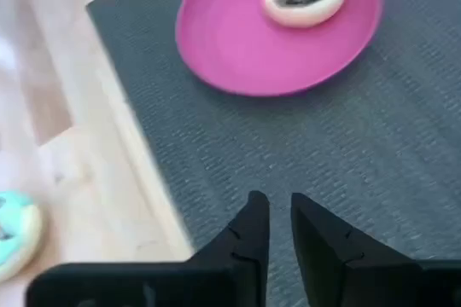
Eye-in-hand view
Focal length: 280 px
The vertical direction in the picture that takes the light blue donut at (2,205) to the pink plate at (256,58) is up.
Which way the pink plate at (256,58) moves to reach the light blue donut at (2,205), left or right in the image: left.
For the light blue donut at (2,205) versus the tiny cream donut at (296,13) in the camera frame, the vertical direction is down.
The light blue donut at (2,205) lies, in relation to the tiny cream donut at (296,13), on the left side of it in the image.
